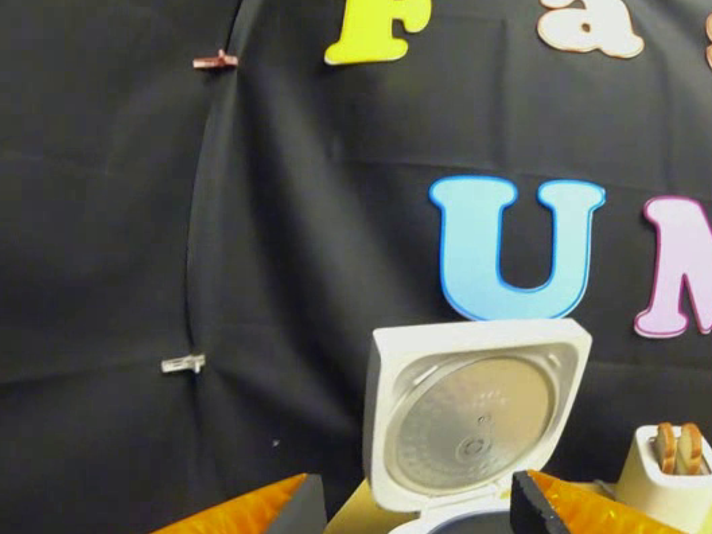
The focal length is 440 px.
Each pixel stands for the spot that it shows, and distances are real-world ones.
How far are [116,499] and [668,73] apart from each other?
4.863ft

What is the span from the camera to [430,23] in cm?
78.8

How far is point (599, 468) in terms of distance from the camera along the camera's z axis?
67.3 cm

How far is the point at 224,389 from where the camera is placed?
2.913 ft

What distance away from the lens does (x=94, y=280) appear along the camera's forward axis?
0.663 metres

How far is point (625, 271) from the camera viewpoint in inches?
27.03

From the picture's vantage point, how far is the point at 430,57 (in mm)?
790

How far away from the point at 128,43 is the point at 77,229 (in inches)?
16.68

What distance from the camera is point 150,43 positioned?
70.9cm

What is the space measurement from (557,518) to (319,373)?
78.9 cm

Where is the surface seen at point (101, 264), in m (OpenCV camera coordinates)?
(-0.458, -0.010, 0.677)

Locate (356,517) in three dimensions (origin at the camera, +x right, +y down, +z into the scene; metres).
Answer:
(-0.014, 0.467, 0.601)

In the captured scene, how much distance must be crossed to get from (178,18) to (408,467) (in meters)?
1.047

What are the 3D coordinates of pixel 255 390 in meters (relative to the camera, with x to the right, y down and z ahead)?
(-0.225, 0.300, 0.883)

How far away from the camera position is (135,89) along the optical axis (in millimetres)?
705

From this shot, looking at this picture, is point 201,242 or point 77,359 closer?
point 77,359

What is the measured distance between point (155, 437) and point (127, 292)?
33.6cm

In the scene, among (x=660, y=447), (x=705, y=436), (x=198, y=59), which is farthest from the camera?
(x=198, y=59)

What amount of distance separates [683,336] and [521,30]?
788 millimetres

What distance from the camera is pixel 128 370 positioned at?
71.8 centimetres

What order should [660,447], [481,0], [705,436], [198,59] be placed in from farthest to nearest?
[198,59], [481,0], [705,436], [660,447]

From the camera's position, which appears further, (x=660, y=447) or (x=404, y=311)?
(x=404, y=311)
